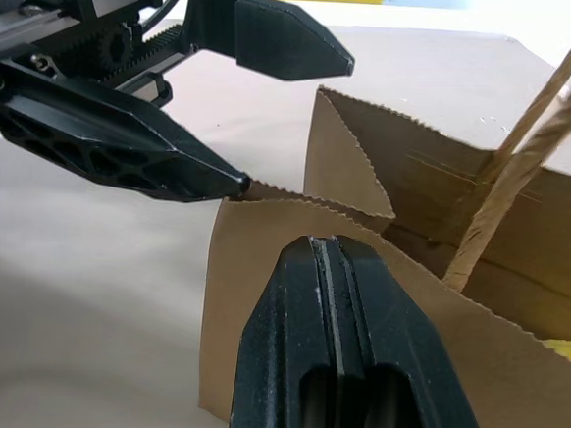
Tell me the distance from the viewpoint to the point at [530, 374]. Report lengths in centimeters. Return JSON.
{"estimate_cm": 9.8}
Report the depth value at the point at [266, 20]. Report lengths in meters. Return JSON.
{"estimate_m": 0.152}
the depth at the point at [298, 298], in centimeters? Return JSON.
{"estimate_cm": 6.5}
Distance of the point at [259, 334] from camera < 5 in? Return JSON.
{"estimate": true}
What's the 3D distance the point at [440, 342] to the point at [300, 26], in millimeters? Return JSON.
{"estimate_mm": 128}
